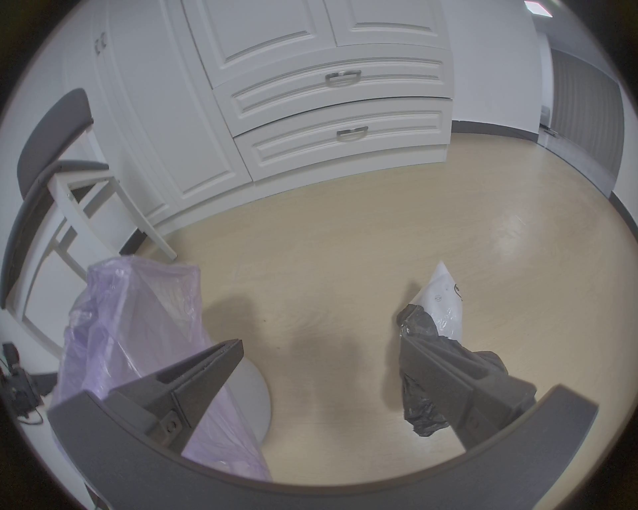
In this photo, of the spot at pixel (369,233) and the spot at pixel (436,319), the more distant one is the spot at pixel (369,233).
In the real scene, the spot at pixel (436,319) and the spot at pixel (369,233) are separated by 26.2 cm, point to point.
For the spot at pixel (439,296) versus the spot at pixel (248,178), the deeper object is the spot at pixel (248,178).
Checking the spot at pixel (346,221) against the spot at pixel (387,315), the farther from the camera turns out to be the spot at pixel (346,221).
Measured point to point, the spot at pixel (248,178) and the spot at pixel (439,296) are 69.3 cm apart.
As the crow flies, the spot at pixel (387,315) to the spot at pixel (307,277) is 17.4 cm.
Measured from the camera, the spot at pixel (307,277) is 35.6 cm away.
